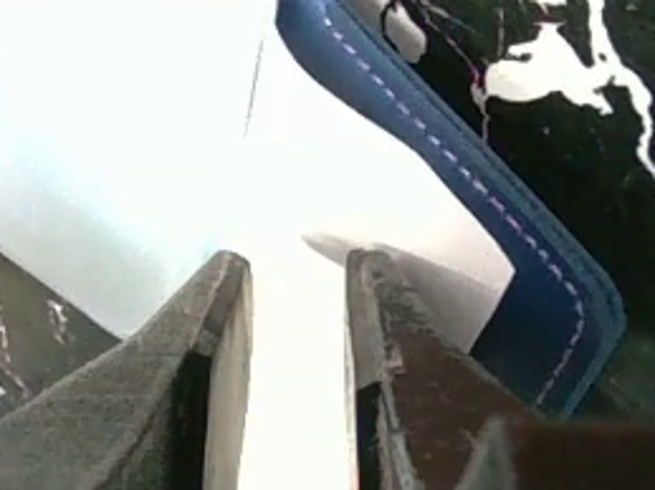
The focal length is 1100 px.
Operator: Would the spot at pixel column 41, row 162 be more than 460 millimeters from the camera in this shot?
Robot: No
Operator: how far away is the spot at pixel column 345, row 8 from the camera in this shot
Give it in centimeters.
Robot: 14.4 centimeters
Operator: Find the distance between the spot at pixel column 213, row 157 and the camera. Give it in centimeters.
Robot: 17.0 centimeters
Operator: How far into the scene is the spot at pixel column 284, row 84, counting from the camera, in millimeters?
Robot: 154 millimeters
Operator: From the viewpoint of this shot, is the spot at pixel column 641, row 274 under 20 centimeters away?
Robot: Yes
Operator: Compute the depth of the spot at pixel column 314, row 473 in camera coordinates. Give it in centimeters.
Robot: 19.6 centimeters
